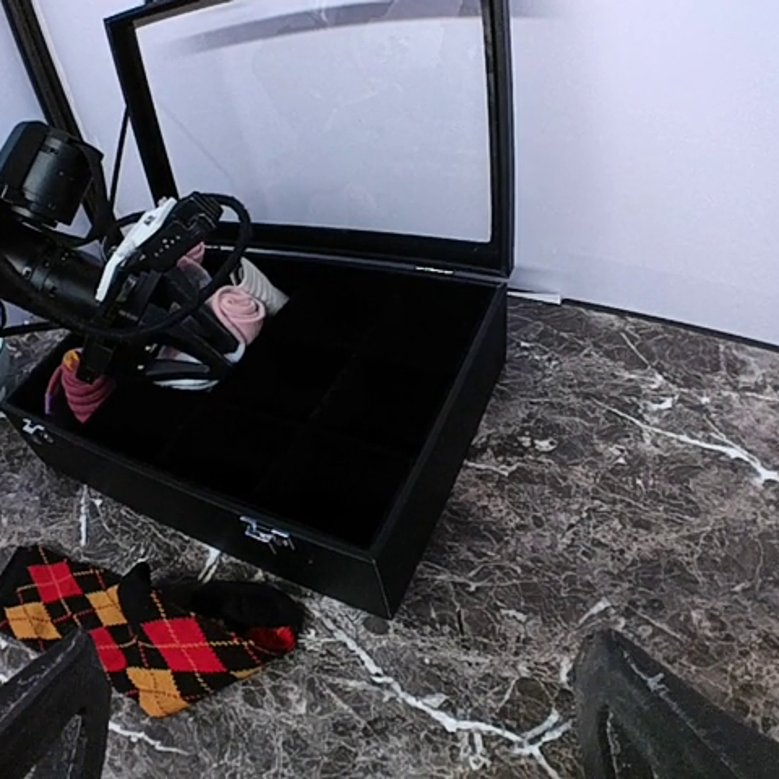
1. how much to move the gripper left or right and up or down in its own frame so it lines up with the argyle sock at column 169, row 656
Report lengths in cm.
10.1 to the left, 17.9 down
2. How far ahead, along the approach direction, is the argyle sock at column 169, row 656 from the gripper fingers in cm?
13.3
